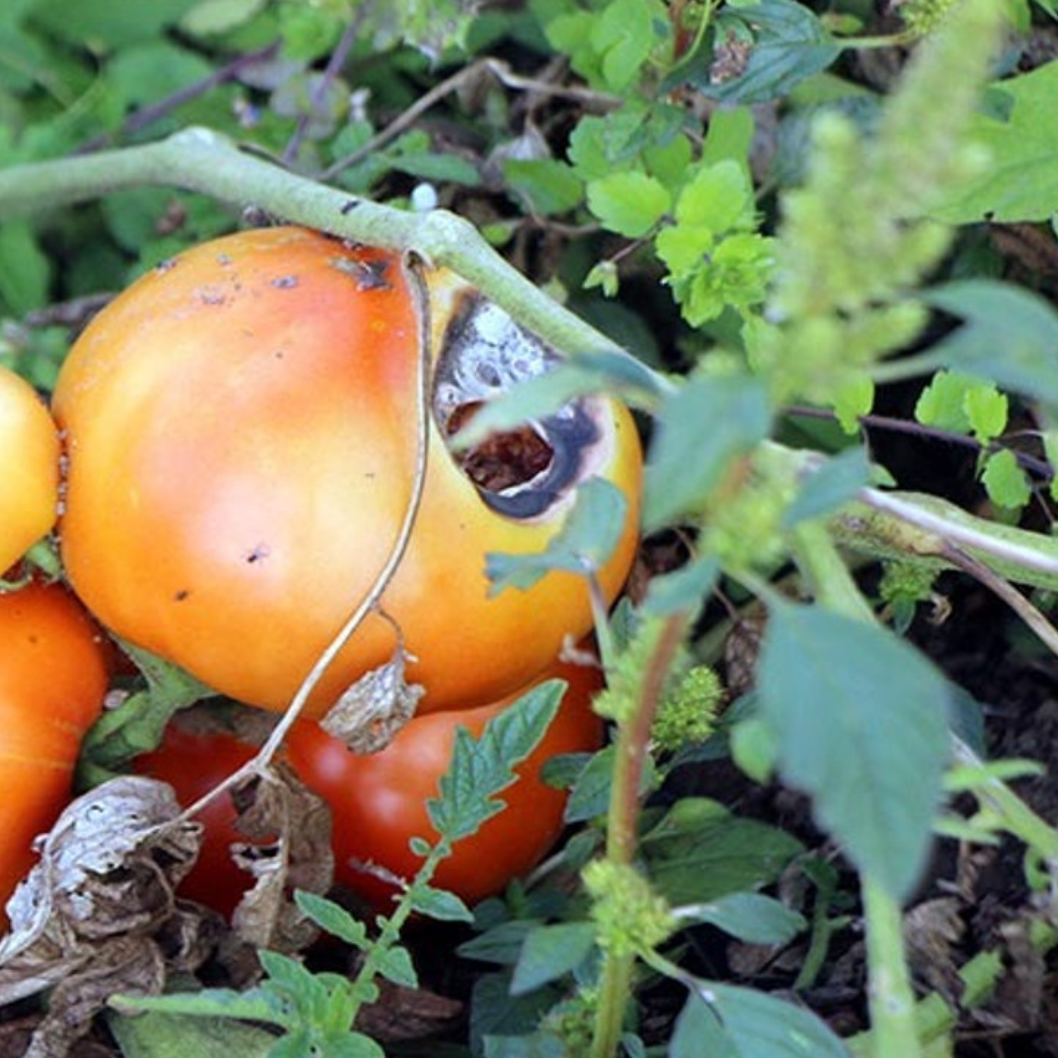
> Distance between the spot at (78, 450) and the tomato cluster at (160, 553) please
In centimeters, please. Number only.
2.3
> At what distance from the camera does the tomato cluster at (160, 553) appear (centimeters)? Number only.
42.1
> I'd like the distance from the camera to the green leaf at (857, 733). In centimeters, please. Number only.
32.2
